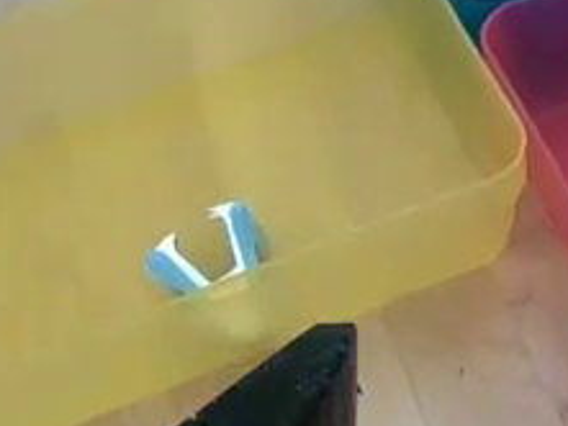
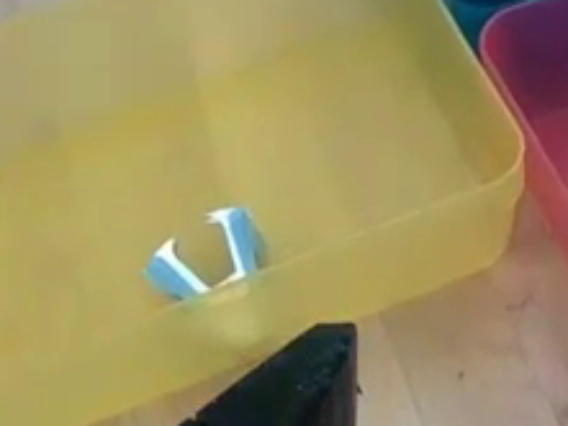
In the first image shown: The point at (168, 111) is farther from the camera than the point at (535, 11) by 10.9 cm.
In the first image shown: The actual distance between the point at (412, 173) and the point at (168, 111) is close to 13.5 cm.
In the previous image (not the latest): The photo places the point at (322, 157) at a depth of 39.0 cm.
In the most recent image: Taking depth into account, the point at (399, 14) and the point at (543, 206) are 14.1 cm apart.
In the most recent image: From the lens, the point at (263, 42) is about 43.3 cm away.
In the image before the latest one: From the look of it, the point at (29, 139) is 44.8 cm from the camera.
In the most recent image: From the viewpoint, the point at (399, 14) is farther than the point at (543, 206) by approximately 9.1 cm.
